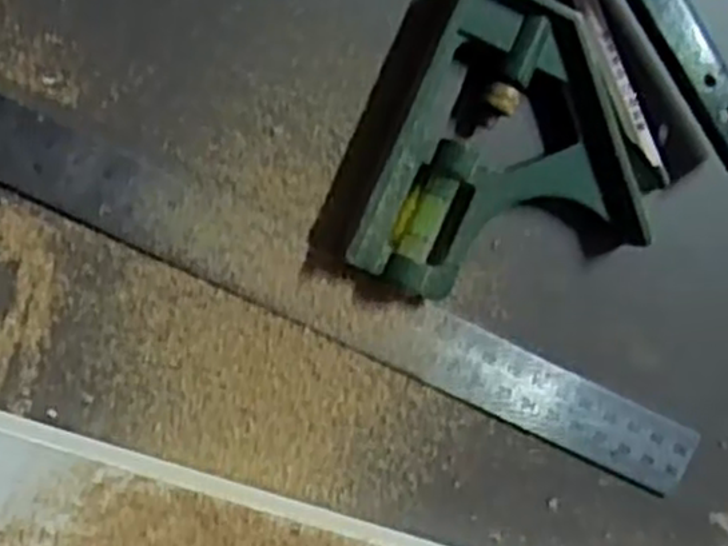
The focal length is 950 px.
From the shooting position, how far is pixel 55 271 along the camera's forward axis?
0.30m

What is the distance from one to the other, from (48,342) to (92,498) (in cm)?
5.2

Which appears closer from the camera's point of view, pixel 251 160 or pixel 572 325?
pixel 251 160

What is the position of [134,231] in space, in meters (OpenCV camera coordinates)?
(-0.073, -0.013, 0.298)

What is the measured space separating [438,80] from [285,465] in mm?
137

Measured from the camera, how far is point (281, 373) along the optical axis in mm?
316

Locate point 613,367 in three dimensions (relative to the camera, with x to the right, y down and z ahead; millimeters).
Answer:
(88, 34, 343)

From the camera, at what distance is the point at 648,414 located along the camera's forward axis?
0.35m

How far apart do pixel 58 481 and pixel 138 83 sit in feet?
0.42

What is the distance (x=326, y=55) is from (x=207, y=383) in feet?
0.38

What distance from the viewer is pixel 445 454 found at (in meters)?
0.33

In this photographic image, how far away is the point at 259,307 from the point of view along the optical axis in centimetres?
31.1

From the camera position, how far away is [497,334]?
0.33m

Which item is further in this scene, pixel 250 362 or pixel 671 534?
pixel 671 534

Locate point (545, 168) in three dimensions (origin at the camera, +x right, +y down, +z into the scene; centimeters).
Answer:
(6.1, -3.5, 32.2)

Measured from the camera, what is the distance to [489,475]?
0.34m

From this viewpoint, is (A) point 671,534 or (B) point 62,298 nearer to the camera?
(B) point 62,298

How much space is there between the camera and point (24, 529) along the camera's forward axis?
282 millimetres

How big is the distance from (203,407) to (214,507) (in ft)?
0.11

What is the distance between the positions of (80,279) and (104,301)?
0.034 feet

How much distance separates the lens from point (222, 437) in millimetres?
313
